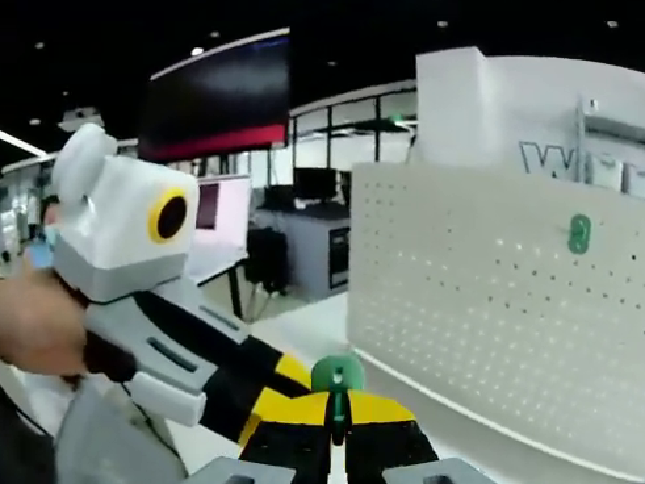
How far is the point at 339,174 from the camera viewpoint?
13.615ft

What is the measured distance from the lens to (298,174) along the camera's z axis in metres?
2.967

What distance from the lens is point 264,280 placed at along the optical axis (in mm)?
2780

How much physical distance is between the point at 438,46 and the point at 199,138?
2.809 meters

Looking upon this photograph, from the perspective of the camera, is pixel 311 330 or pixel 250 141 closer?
pixel 311 330

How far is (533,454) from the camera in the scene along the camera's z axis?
0.224m

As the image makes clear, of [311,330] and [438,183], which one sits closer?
[438,183]

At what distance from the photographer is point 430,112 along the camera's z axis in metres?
2.482

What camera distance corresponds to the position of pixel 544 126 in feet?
5.919

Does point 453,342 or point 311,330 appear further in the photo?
point 311,330

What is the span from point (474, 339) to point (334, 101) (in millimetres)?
4805

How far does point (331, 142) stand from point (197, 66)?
4176 millimetres

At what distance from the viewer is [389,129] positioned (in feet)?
12.175

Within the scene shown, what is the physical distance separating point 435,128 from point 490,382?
2.704m

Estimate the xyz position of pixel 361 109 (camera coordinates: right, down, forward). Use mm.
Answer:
(593, -2092, 4015)

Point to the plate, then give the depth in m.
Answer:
[543, 318], 0.253 m

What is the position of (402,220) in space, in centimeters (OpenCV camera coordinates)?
(12.1, -3.4, 41.2)

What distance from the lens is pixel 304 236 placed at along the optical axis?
2.606 meters
